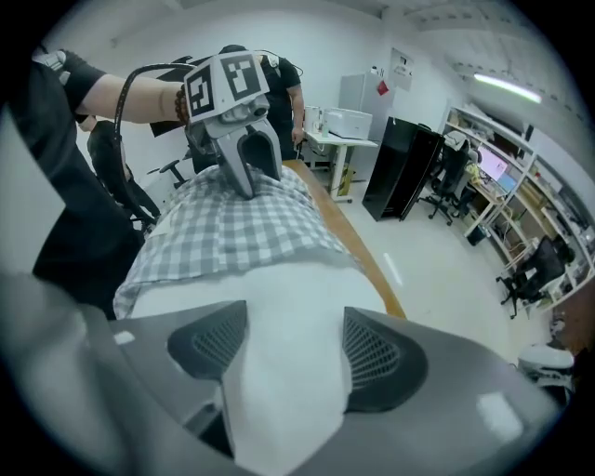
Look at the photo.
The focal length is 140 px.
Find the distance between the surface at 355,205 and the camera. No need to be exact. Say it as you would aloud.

five feet

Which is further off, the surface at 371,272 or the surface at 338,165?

the surface at 338,165

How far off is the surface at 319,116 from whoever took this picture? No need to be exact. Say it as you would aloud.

three feet

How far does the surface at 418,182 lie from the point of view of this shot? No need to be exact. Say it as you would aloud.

four feet

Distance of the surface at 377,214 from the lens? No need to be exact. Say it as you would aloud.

five feet

